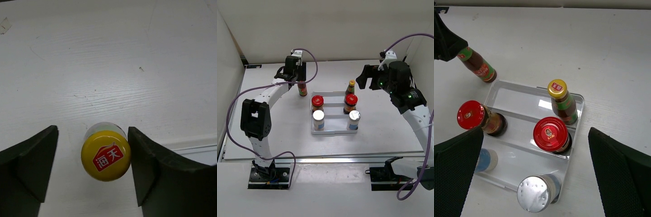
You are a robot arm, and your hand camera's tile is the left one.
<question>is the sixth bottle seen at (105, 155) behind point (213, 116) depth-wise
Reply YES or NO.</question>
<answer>NO.</answer>
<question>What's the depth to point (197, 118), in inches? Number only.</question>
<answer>12.2</answer>
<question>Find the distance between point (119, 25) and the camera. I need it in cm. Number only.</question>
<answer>32.7</answer>
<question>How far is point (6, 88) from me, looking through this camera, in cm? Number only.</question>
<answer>30.6</answer>
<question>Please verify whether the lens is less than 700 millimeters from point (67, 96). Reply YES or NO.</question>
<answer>YES.</answer>
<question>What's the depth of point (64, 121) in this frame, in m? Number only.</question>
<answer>0.302</answer>
